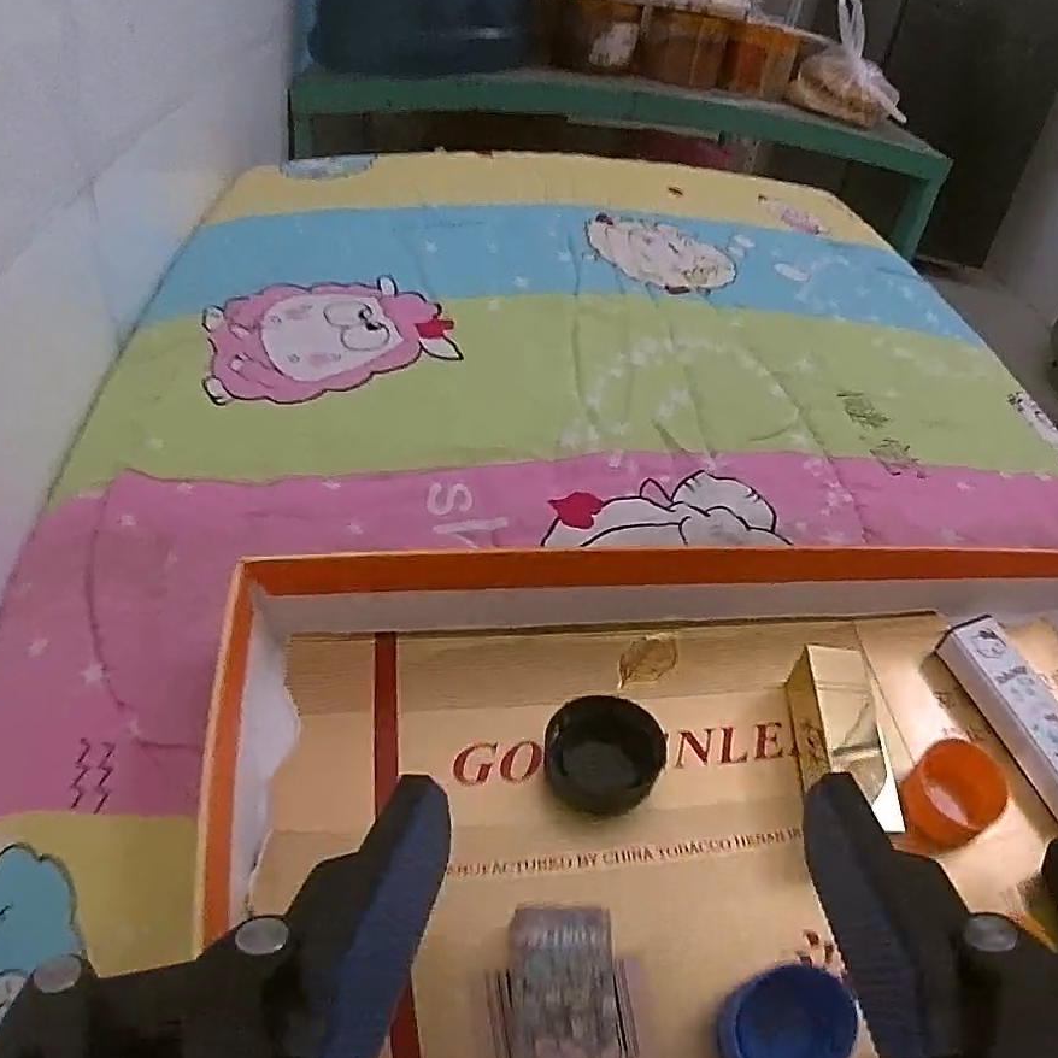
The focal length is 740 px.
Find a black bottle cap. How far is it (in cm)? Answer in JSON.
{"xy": [601, 756], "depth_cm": 18.7}
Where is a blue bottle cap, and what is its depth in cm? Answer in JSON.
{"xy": [788, 1021], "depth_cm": 14.3}
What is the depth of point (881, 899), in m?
0.085
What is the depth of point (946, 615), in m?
0.247
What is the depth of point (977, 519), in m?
0.294
